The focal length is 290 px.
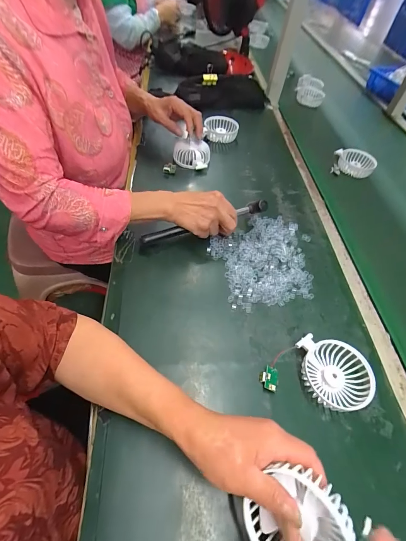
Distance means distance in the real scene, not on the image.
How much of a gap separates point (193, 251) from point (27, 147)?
0.292m

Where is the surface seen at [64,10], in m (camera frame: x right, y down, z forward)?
(-0.205, -0.384, 0.421)

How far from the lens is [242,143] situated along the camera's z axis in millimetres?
731

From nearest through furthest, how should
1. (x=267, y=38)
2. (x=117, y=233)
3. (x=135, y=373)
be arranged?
1. (x=135, y=373)
2. (x=117, y=233)
3. (x=267, y=38)

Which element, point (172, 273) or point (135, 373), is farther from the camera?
point (172, 273)

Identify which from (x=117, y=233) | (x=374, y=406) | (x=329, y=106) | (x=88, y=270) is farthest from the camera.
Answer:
(x=329, y=106)

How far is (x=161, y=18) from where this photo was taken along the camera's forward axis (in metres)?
1.037

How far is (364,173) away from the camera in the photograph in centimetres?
69.7

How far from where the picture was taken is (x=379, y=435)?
0.365m

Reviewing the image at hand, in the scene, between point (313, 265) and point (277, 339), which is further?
point (313, 265)

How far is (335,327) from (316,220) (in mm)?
244

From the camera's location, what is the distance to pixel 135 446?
0.338m

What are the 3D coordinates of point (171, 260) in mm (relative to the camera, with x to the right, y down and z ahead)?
(-55, -18, 507)

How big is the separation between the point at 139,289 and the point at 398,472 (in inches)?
16.58

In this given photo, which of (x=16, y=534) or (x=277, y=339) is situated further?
(x=277, y=339)

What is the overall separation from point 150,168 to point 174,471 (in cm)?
57.7

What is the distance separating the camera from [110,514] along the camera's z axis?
0.974ft

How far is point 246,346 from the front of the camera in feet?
1.381

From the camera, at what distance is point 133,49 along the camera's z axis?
1043 millimetres

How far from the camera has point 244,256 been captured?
51.3 cm

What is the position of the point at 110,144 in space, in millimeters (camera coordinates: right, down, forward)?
(-180, -245, 555)

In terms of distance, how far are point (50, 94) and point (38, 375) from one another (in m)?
0.398

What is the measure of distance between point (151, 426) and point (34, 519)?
11.6 centimetres
